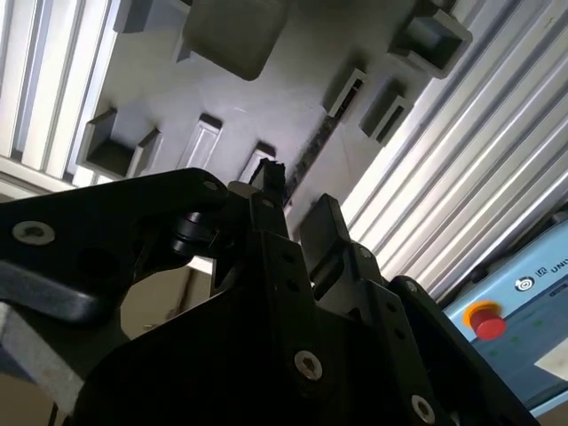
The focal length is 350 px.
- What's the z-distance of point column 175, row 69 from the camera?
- 24.4cm
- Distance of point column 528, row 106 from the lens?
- 27.4cm
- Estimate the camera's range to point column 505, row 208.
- 32.0cm
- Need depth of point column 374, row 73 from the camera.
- 25.2cm
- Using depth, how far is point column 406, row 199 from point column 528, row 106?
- 11.6cm
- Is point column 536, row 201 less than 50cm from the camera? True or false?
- true
